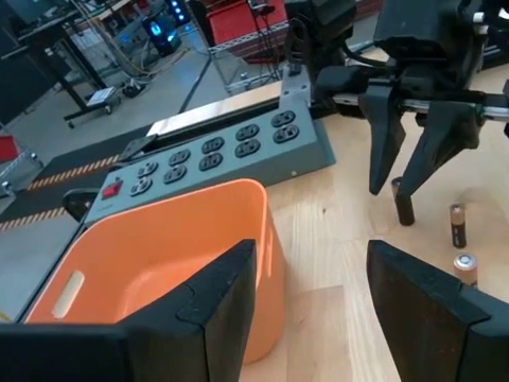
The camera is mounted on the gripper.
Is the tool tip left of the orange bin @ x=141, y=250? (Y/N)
N
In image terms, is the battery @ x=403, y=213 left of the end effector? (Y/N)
N
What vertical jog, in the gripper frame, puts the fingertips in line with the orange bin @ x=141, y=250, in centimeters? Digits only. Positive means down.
12.4
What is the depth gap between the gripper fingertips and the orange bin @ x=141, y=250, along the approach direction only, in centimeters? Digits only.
22.2
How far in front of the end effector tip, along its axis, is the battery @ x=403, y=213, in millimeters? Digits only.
178
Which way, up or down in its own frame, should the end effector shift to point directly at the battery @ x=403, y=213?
down
